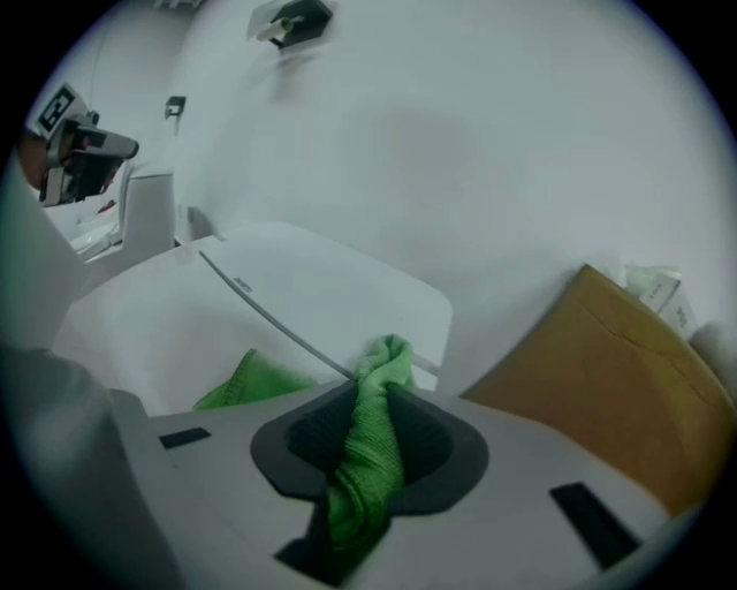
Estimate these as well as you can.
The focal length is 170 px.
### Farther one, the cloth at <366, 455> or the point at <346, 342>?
the point at <346, 342>

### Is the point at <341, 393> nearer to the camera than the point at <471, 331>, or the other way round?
the point at <341, 393>

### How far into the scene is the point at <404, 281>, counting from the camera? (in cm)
~25.2 cm

